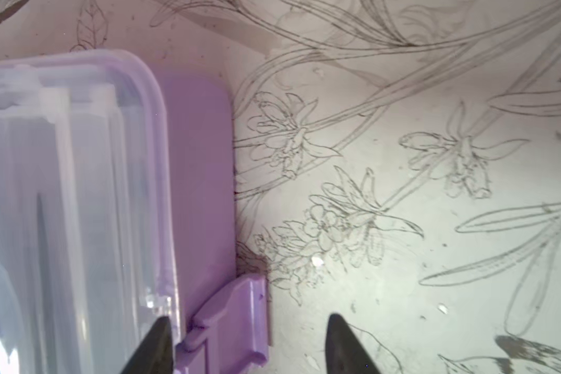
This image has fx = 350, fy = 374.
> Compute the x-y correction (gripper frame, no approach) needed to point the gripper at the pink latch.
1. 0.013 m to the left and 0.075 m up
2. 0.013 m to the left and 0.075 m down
2
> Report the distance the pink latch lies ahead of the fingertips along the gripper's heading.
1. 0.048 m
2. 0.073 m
1
